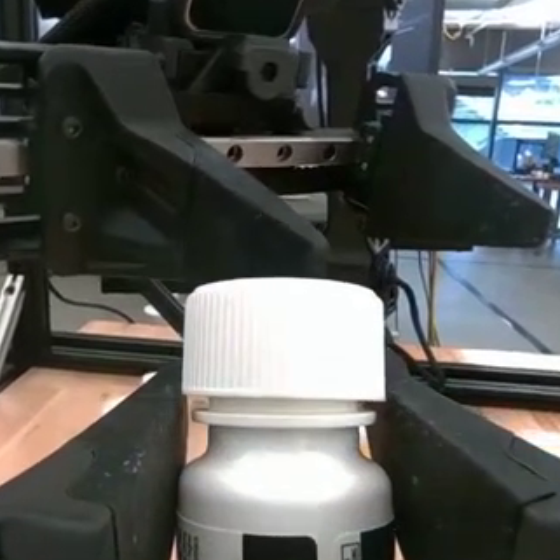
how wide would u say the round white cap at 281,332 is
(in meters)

roughly 0.018m

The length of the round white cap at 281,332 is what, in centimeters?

3.2cm end to end.

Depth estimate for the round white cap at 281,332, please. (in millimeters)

The round white cap at 281,332 sits about 84mm away.

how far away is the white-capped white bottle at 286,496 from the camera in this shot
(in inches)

3.1in from the camera.

